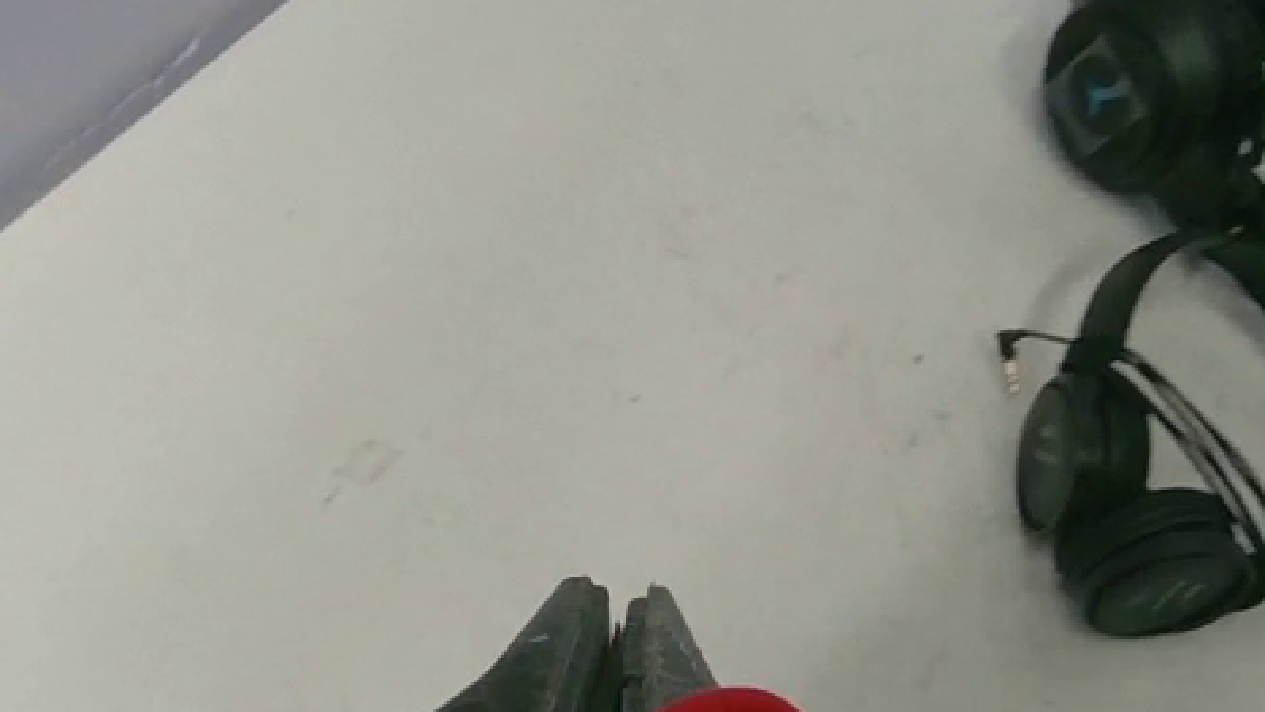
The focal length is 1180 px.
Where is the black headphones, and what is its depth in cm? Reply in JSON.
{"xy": [1171, 553], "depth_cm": 44.0}
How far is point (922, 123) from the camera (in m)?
0.59
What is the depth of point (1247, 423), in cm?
53.8
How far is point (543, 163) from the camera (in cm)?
56.5
